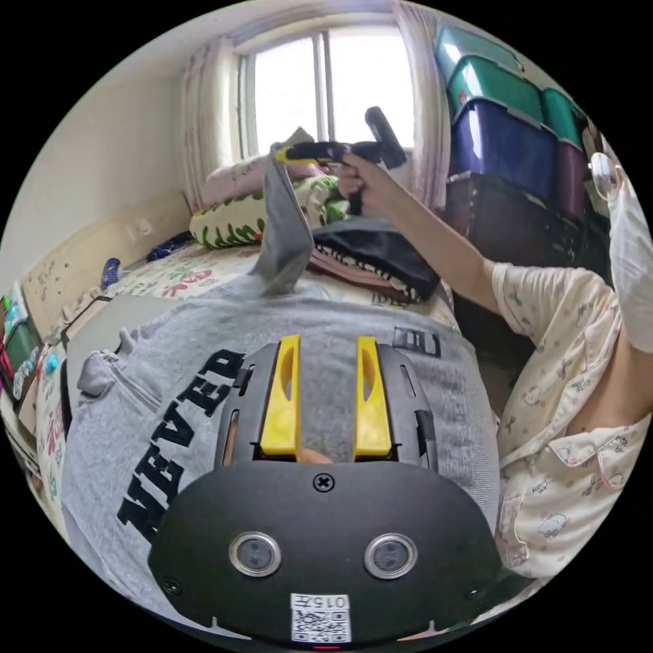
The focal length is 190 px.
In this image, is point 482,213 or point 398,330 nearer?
point 398,330

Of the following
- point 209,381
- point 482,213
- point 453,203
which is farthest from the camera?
point 453,203

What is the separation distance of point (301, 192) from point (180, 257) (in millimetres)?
1331

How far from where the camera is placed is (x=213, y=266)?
995 mm

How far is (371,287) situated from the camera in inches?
25.98

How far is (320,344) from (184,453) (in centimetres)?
36.9

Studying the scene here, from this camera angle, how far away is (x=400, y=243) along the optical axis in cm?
62.7

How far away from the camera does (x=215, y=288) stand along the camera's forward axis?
703mm

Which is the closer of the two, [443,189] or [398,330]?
[398,330]

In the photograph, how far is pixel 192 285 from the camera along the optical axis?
79.6cm

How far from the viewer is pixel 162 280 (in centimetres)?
96.2

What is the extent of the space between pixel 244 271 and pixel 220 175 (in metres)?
1.249

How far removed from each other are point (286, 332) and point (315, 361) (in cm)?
12.6

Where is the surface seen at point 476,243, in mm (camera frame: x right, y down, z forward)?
(866, -530, 855)

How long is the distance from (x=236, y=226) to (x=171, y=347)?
1.156 m

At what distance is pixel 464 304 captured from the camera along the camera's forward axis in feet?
3.657

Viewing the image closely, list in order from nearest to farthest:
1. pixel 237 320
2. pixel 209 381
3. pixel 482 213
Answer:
pixel 209 381
pixel 237 320
pixel 482 213

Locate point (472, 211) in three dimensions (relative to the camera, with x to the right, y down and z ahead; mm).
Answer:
(812, -692, 771)

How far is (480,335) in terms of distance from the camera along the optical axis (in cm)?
115.2

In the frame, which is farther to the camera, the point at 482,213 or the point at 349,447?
the point at 482,213

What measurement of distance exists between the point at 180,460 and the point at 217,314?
1.468 ft

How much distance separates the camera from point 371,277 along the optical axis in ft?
2.121

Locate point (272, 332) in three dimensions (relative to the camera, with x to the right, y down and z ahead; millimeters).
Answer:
(-150, -3, 490)
